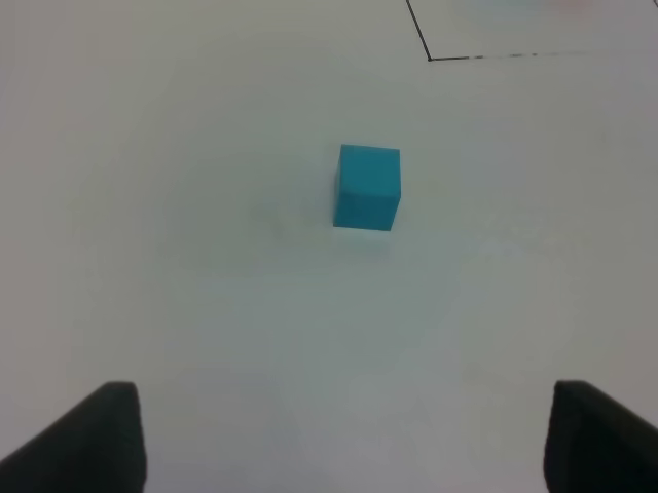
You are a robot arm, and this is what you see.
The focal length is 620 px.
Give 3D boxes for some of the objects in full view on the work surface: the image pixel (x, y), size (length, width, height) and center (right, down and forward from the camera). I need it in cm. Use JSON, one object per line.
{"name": "blue cube", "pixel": [368, 180], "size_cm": [3.9, 3.8, 4.2], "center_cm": [2.5, -3.6, 41.7]}

